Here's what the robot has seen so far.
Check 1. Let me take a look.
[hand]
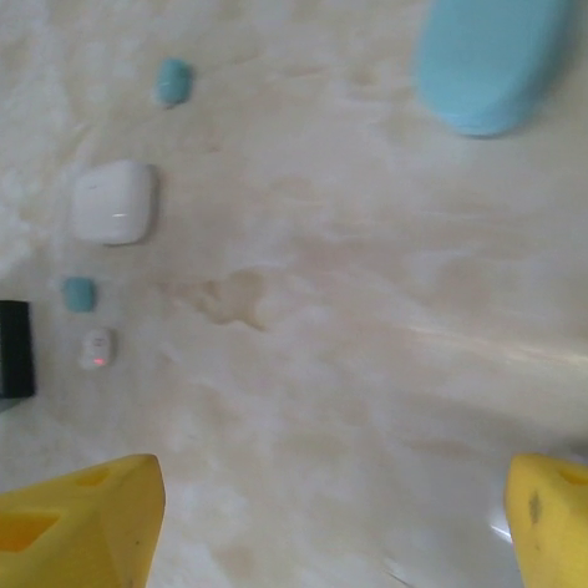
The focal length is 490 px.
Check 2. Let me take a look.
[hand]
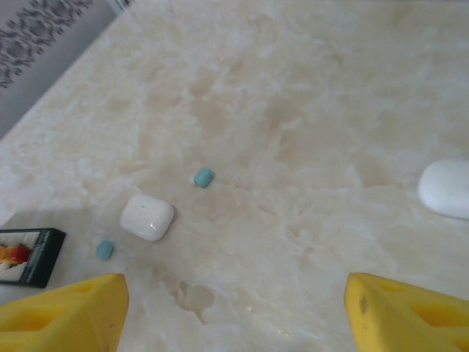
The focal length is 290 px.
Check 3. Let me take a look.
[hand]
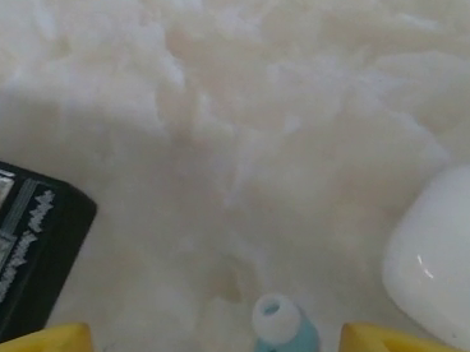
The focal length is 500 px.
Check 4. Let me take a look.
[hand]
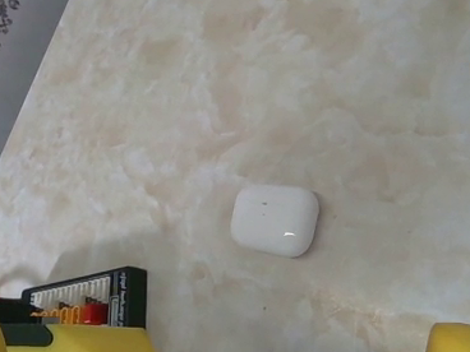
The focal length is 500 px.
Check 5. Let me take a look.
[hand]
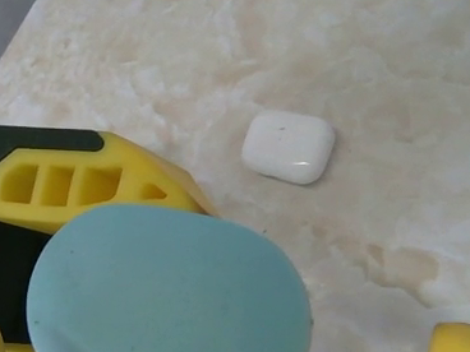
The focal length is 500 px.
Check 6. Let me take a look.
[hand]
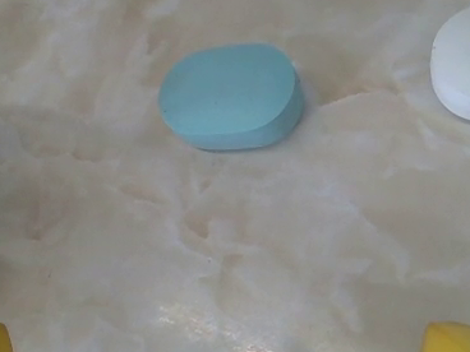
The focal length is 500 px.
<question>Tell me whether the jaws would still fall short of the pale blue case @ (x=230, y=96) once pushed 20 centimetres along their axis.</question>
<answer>No.</answer>
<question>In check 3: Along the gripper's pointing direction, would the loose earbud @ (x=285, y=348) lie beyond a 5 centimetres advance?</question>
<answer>No.</answer>
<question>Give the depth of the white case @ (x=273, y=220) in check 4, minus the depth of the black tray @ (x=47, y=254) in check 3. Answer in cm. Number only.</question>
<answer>16.3</answer>
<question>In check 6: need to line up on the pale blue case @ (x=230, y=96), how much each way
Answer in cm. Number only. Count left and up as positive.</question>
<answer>(-0.7, +0.8)</answer>
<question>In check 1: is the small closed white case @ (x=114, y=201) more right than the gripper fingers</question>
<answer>No.</answer>
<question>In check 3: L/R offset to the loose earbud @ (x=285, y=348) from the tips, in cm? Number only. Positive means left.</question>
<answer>-1.7</answer>
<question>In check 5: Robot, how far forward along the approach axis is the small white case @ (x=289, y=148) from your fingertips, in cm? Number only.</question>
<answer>21.9</answer>
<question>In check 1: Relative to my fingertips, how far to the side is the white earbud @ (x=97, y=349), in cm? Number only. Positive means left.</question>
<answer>+12.9</answer>
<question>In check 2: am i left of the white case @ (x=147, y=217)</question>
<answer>No.</answer>
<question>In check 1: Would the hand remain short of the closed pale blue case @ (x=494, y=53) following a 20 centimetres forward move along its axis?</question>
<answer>No.</answer>
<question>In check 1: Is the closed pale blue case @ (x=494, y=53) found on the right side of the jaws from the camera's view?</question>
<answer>Yes.</answer>
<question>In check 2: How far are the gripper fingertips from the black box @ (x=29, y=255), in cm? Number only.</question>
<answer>34.7</answer>
